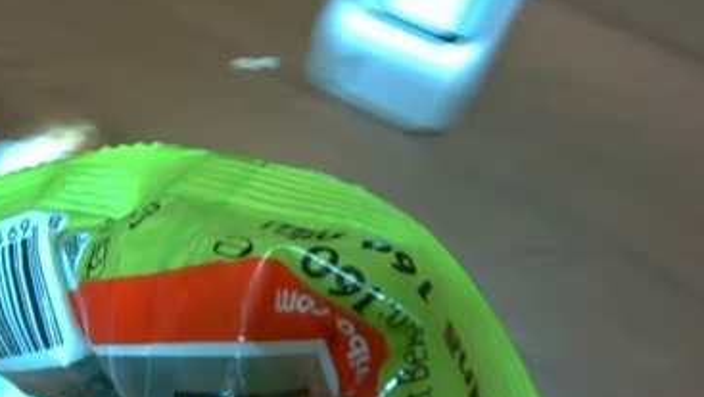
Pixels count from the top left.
Q: Camera-to-surface at x=576, y=336 range?
A: I'd say 39 centimetres.
Q: From the camera, how far is the surface at x=327, y=31?
A: Depth: 40 centimetres.
Q: How far away does the surface at x=563, y=263 sit from the point where this was shot?
A: Roughly 41 centimetres from the viewpoint.
Q: How far is the surface at x=367, y=96 located from the surface at x=520, y=185?
A: approx 11 centimetres
